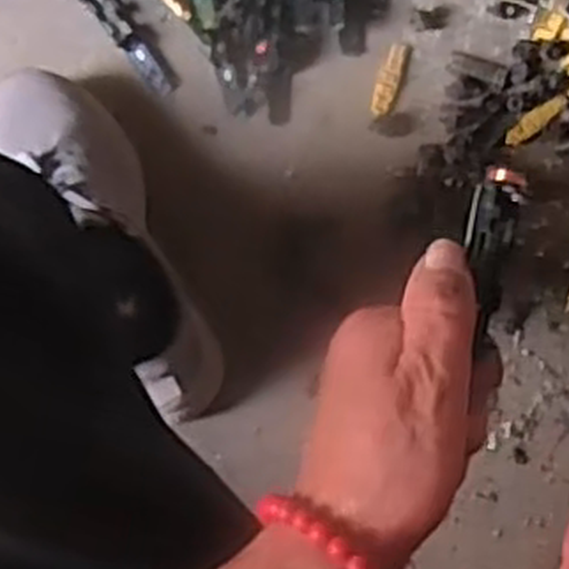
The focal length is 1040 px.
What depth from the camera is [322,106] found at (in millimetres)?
793

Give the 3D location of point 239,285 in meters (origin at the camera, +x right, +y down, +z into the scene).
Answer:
(-0.032, 0.002, 0.787)

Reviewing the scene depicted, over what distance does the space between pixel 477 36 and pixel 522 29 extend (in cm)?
3.5

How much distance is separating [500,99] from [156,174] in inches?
10.39

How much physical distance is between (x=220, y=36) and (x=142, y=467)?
1.190 feet

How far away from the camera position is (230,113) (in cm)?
79.7

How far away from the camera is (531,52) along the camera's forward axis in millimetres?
794

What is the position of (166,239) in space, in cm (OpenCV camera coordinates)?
(-8.4, -3.2, 79.3)

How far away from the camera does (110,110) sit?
789 mm

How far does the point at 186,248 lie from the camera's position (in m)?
0.792

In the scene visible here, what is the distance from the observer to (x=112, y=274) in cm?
64.1

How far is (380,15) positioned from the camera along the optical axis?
31.47 inches

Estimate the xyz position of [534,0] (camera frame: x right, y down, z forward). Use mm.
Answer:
(193, -219, 800)

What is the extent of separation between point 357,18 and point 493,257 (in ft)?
1.575

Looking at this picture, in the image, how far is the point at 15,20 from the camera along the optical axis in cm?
80.8

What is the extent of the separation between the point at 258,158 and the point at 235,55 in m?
0.078

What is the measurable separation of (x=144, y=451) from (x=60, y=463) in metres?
0.073

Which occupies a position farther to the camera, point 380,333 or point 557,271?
point 557,271

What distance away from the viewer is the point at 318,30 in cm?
79.2
